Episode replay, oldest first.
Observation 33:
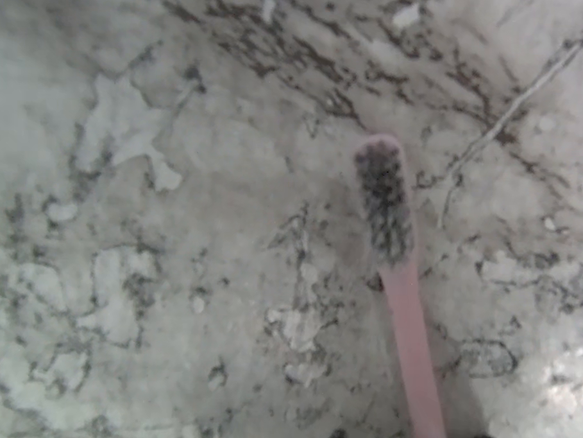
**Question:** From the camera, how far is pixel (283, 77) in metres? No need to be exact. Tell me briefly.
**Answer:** About 0.08 m.

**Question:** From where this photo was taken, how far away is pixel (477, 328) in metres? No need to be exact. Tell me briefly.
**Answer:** It's roughly 0.08 m from the lens.

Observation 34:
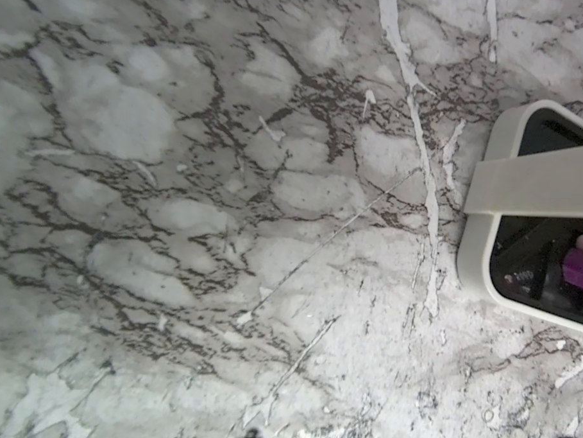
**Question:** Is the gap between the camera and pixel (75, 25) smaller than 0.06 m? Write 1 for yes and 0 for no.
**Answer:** 0

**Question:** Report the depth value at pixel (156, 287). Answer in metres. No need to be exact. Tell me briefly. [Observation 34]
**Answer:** Estimated at 0.15 m.

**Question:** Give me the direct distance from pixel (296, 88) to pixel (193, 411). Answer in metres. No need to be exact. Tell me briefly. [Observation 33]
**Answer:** About 0.07 m apart.

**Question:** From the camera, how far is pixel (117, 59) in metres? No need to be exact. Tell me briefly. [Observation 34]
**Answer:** Approximately 0.14 m.

